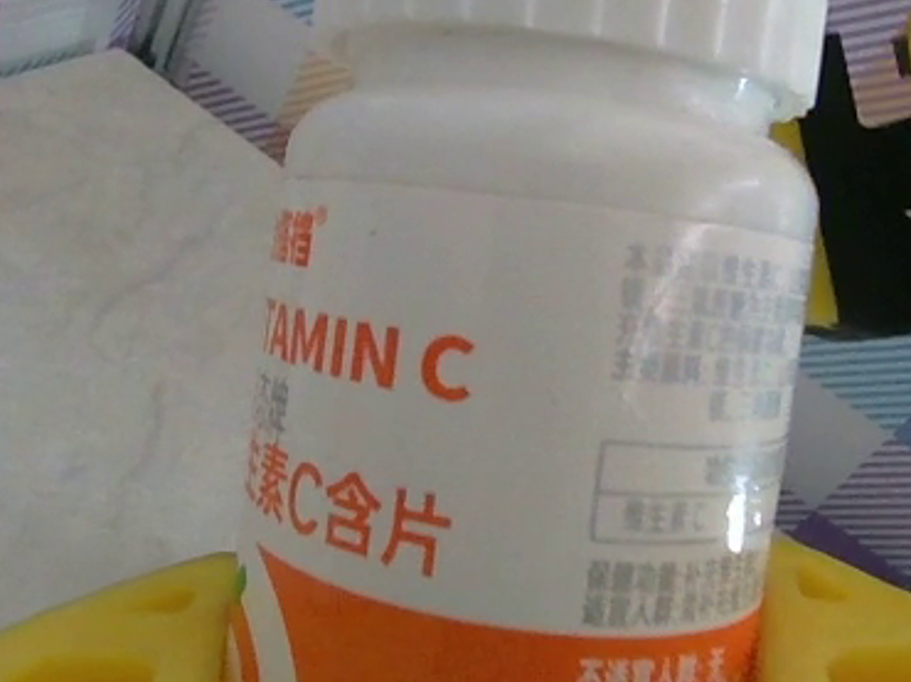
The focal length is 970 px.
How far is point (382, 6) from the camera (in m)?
0.07
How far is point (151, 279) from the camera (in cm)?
57.0
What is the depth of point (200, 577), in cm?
8.2
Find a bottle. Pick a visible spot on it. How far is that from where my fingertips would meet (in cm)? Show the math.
Where the fingertips would meet: at (479, 605), depth ≈ 9.3 cm
Bottle: at (535, 459), depth ≈ 6.5 cm
Forward = object depth - fingertip depth = 6.5 - 9.3 = -2.8 cm
Right of the fingertips ≈ 0.4 cm
Down from the fingertips ≈ -2.0 cm
Straight-line distance = √(forward² + right² + down²) = √((-2.8)² + 0.4² + (-2.0)²) = 3.5 cm
